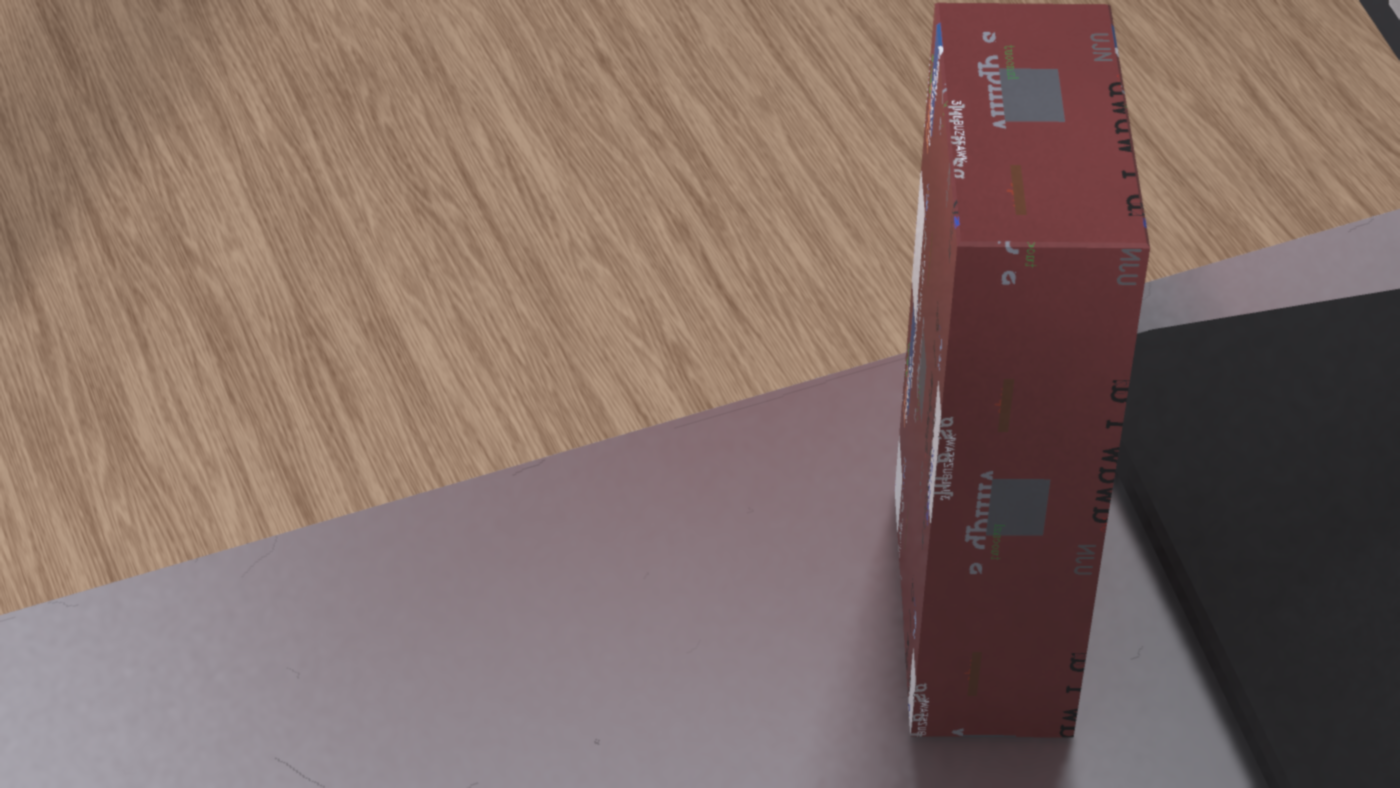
(1) What is the distance between the camera and the box seen at (1015, 363)?
Solution: Roughly 643 mm
(2) Am I right that point (1023, 200) is closer to the camera than point (570, 182), or not? Return a boolean.
Solution: True
(3) Range to point (903, 310)?
Solution: Roughly 1877 mm
(4) What distance separates point (982, 476) from the camera?
Solution: Roughly 668 mm
(5) So how far away from us is point (916, 601) in this picture?
Solution: Roughly 717 mm
